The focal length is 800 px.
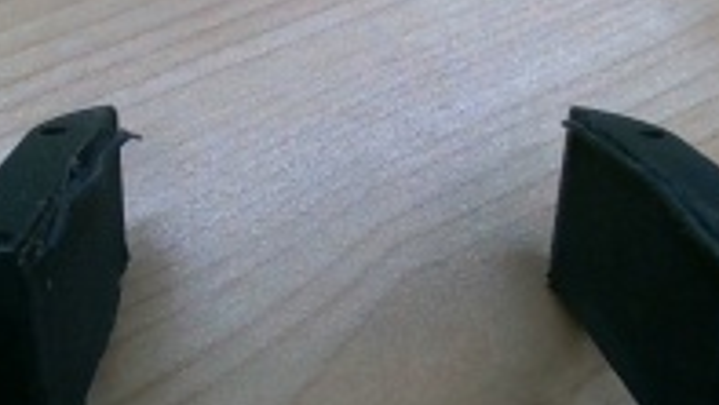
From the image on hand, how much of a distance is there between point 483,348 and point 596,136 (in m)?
0.034

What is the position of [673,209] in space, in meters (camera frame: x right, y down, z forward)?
(0.027, 0.000, 0.074)

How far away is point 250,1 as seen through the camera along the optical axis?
12.6cm

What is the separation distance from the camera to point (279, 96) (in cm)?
11.9

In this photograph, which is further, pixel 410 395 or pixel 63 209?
pixel 410 395

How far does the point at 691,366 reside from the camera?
0.241 feet

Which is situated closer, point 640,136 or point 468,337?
point 640,136

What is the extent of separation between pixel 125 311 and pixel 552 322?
0.056m

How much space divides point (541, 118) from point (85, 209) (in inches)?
2.83

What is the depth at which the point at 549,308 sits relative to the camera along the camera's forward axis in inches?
4.33

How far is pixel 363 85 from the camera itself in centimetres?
12.1

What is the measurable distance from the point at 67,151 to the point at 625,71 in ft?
0.288

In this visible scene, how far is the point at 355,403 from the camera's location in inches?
4.02

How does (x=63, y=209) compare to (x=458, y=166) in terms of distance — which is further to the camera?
(x=458, y=166)

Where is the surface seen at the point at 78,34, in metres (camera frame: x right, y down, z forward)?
(-0.045, -0.027, 0.120)

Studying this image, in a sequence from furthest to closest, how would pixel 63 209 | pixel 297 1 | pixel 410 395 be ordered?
pixel 297 1, pixel 410 395, pixel 63 209

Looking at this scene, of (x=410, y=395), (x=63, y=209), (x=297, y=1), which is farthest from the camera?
(x=297, y=1)

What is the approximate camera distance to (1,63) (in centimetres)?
11.6

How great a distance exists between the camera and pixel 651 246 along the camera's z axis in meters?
0.078

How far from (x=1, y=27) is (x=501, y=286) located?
85 mm

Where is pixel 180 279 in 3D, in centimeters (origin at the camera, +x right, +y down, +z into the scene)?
(-2.4, 1.0, 10.6)

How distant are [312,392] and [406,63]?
0.171 ft

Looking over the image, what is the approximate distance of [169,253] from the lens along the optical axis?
10.7 cm
